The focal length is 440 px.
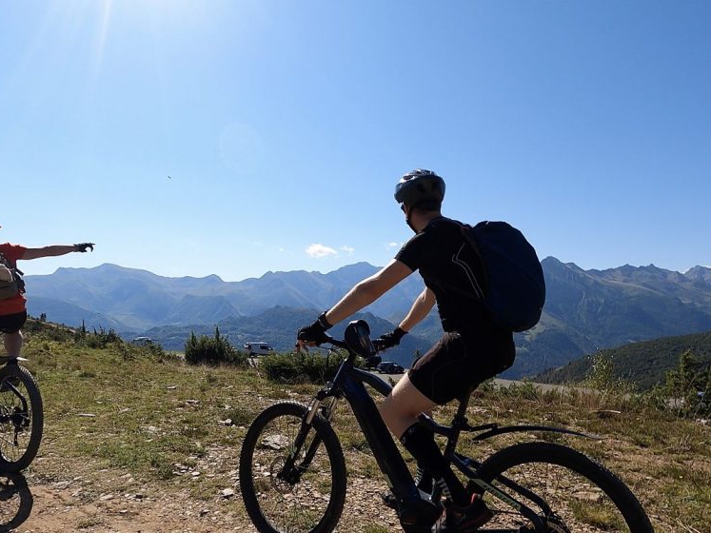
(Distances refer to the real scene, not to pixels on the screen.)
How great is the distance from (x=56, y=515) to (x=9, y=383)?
198cm

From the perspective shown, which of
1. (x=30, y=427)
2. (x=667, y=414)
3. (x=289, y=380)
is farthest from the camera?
(x=289, y=380)

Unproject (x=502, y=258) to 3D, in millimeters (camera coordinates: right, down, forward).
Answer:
(980, -53, 2908)

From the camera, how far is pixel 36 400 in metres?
5.37

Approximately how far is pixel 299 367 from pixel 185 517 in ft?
28.6

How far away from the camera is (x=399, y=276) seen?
3088 millimetres

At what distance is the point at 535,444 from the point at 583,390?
8.83 metres

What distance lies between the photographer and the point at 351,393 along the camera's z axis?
361 centimetres

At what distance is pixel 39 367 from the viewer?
1250 centimetres

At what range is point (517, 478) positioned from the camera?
292 cm

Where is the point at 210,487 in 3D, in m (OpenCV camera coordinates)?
(-1.69, 2.59, 5.13)

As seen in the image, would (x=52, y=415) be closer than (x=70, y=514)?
No

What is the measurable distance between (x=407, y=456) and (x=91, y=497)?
12.4 feet

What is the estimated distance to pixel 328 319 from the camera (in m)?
3.35

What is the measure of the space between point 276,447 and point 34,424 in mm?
3325

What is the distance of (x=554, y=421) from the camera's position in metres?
8.37

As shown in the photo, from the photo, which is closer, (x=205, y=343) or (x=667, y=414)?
(x=667, y=414)

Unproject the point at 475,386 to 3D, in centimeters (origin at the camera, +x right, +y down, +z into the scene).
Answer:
(87, 87, 314)

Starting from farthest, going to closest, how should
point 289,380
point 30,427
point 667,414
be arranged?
point 289,380
point 667,414
point 30,427

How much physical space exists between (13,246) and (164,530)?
172 inches

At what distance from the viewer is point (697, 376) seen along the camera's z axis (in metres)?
26.2

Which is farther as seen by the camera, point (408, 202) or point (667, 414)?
point (667, 414)

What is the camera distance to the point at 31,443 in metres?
5.31
